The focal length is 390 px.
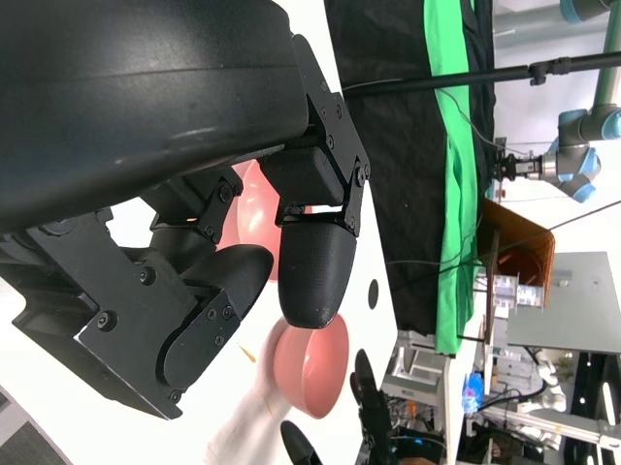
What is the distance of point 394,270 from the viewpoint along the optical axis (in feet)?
3.340

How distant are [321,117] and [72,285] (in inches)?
3.20

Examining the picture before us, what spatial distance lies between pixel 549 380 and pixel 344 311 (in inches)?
79.70

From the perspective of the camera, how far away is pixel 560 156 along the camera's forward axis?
43.04 inches

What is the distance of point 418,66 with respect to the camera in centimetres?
78.4

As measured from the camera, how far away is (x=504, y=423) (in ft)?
7.923

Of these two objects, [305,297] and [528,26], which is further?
[528,26]

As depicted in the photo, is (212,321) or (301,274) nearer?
(212,321)

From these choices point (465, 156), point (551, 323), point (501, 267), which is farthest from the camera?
point (551, 323)

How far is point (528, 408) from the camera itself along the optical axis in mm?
2225

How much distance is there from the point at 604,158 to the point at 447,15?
131.6cm

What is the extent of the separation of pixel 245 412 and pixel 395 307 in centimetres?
73.7

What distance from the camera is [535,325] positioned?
4.274ft

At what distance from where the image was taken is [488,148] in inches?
45.93

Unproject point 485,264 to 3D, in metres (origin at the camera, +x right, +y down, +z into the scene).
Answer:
(0.473, 0.091, 1.068)

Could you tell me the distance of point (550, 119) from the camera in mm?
1595

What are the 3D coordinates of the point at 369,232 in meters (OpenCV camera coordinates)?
(0.099, -0.001, 0.713)

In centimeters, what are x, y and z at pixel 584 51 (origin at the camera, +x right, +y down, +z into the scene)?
(95.0, -64.0, 134.5)

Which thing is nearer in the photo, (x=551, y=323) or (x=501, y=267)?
(x=501, y=267)

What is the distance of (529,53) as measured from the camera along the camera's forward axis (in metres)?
1.424

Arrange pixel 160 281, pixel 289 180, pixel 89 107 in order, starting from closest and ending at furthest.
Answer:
pixel 89 107
pixel 160 281
pixel 289 180

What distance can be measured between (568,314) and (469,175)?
0.733m

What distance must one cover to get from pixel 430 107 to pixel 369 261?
0.361 meters
